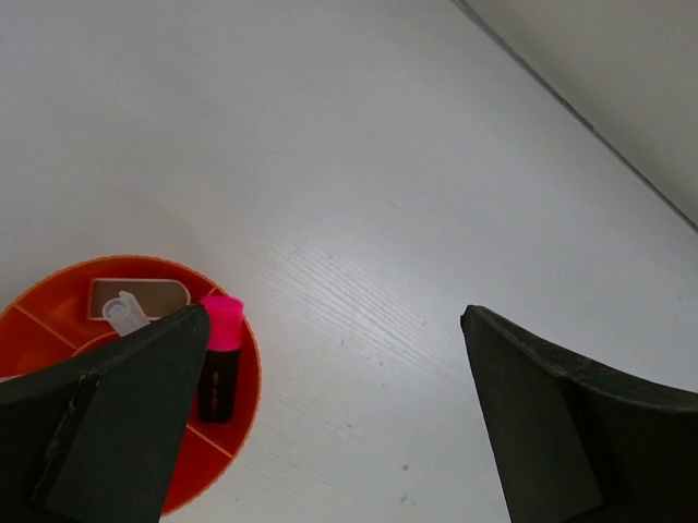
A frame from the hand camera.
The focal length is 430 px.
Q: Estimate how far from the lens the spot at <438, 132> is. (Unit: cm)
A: Close to 46.7 centimeters.
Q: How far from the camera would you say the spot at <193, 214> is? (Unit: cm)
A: It's 35.3 centimeters away.
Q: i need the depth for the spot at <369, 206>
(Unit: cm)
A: Roughly 41.9 centimeters.
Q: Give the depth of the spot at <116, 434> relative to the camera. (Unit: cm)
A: The camera is 9.2 centimeters from the spot at <116, 434>.
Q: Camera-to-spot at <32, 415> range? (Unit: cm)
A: Maybe 6.8 centimeters.
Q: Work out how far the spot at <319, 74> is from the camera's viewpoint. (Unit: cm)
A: Estimated at 41.9 centimeters.
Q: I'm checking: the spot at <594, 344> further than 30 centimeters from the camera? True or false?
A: True.
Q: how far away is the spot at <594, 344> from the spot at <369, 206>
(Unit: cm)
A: Approximately 33.0 centimeters.
